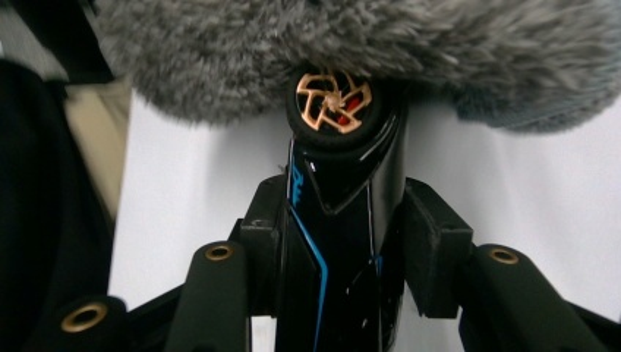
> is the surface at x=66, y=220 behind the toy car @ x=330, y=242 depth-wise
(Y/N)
Y
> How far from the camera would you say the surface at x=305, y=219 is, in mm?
75 millimetres from the camera.
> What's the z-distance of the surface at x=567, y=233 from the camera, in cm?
14.9 centimetres from the camera.
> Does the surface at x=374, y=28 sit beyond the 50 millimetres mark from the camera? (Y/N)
Y
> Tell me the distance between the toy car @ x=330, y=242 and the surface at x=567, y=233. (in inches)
About 5.5 inches, straight-line.
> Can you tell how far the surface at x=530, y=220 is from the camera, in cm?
The depth is 15.1 centimetres.
